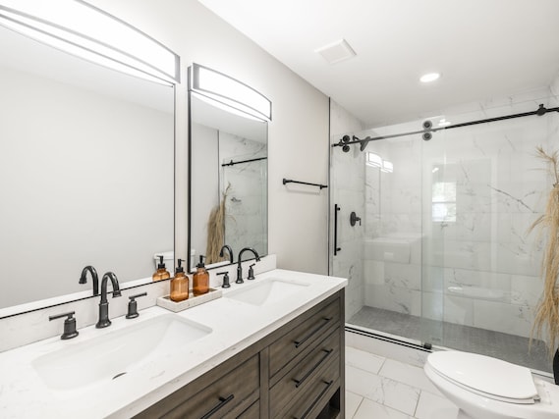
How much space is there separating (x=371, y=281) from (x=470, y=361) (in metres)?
1.71

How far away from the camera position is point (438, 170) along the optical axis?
99.2 inches

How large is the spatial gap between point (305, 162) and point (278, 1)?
118 centimetres

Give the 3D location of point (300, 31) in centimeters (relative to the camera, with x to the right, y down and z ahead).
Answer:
(13, -112, 178)

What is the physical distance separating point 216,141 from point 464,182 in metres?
2.12

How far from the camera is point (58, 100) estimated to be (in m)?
1.02

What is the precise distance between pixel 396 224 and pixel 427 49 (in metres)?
1.68

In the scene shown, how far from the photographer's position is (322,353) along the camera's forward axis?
142cm

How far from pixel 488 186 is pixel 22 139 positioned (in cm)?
299

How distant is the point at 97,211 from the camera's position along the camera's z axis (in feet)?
3.65

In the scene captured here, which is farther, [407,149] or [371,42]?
[407,149]

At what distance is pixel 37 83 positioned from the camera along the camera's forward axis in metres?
0.97

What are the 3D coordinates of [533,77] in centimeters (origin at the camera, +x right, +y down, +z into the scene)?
(213, -111, 234)

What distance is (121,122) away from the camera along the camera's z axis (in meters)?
1.20

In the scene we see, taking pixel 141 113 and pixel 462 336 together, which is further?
pixel 462 336

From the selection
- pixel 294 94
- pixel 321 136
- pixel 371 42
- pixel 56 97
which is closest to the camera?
pixel 56 97

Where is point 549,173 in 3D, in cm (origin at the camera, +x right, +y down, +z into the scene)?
(205, -28, 212)

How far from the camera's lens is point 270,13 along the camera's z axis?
1.62 meters

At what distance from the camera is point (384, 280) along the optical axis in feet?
10.2

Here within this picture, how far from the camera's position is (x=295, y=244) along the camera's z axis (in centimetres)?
229

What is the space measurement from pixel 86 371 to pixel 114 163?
75cm

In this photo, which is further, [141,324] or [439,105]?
[439,105]

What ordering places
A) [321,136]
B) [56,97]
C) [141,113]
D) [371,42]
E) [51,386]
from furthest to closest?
[321,136] → [371,42] → [141,113] → [56,97] → [51,386]
